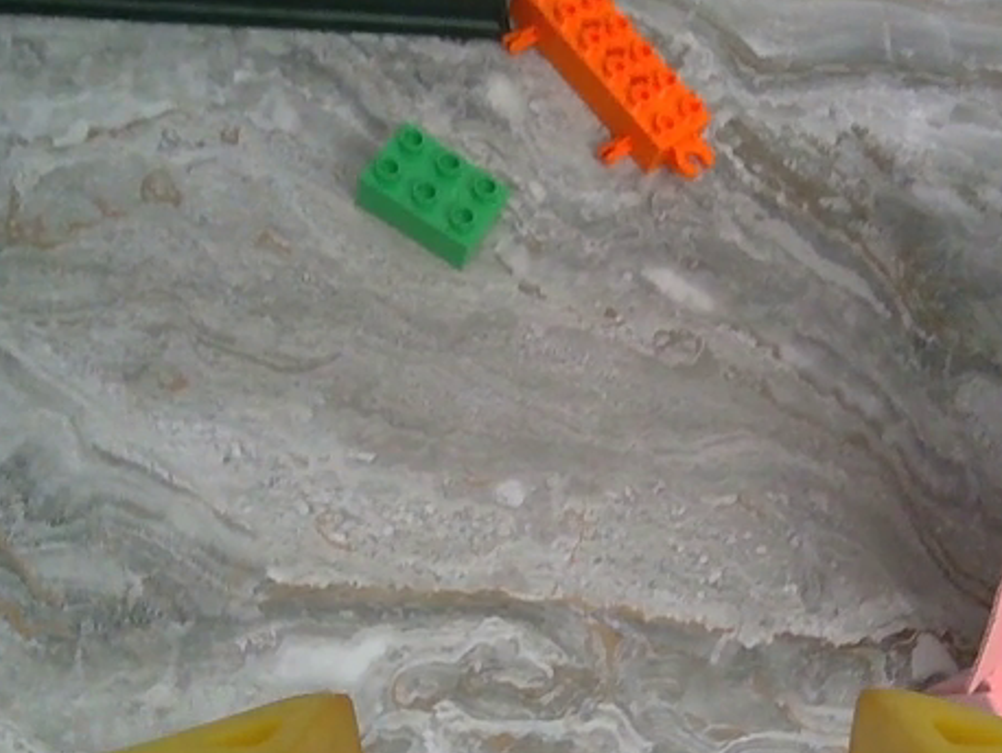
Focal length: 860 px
If the green brick seen at (416, 187) is your reference, is the studded orange plastic brick seen at (567, 14) up or down in this image?
=> up
Taking the green brick seen at (416, 187) as the fixed target, in which direction, right or left, must the studded orange plastic brick seen at (567, 14) travel within the frame?
=> left
Is the green brick seen at (416, 187) too wide to grasp if the fingers open to 1 inch?
=> yes
